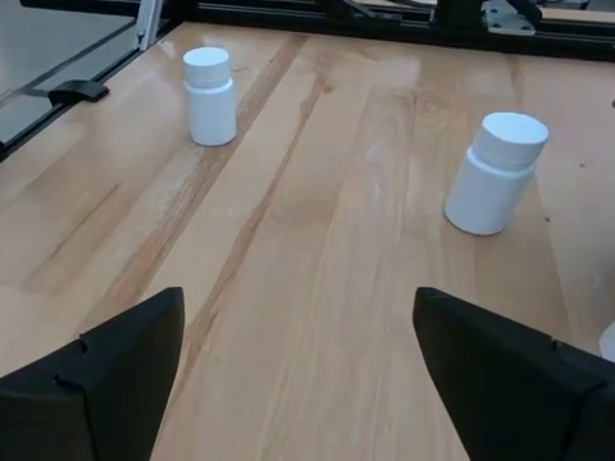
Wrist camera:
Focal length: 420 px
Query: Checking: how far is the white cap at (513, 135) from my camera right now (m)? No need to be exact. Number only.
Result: 0.23
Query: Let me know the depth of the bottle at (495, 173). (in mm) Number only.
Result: 243
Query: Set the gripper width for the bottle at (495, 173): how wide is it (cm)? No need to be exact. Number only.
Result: 4
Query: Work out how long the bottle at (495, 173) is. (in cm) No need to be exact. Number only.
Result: 8
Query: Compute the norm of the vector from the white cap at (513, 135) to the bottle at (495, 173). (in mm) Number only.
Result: 23
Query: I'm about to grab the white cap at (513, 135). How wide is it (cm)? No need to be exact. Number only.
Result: 3
